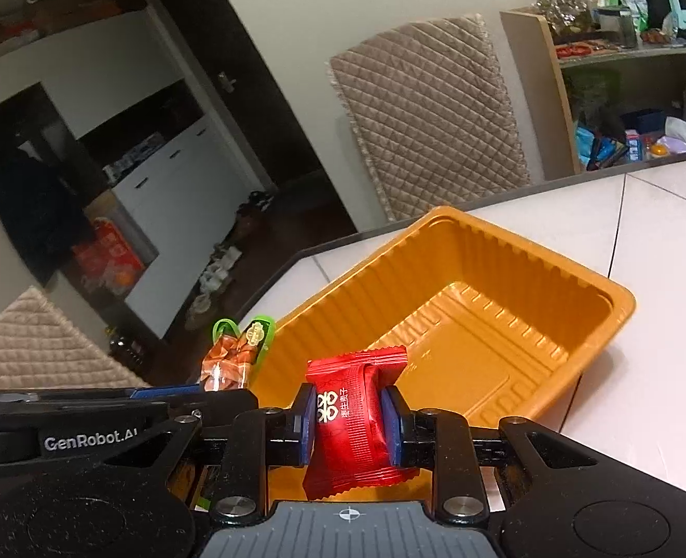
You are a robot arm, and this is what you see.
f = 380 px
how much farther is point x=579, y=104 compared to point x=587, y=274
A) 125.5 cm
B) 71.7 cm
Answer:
B
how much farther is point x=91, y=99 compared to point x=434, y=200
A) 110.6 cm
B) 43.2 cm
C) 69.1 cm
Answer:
C
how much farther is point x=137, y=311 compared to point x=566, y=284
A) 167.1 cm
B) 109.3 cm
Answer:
A
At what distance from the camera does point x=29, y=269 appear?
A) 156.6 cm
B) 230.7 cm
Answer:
A
